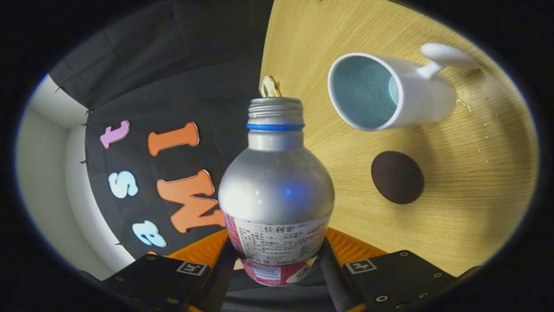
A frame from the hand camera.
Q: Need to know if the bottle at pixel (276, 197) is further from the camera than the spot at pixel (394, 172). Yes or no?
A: No
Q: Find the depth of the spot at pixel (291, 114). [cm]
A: 8.2
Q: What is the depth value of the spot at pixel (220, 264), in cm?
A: 7.9
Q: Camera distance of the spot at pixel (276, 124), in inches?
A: 3.2
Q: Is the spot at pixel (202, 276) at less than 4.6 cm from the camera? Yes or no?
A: No
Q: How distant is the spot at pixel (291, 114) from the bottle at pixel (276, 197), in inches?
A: 1.7
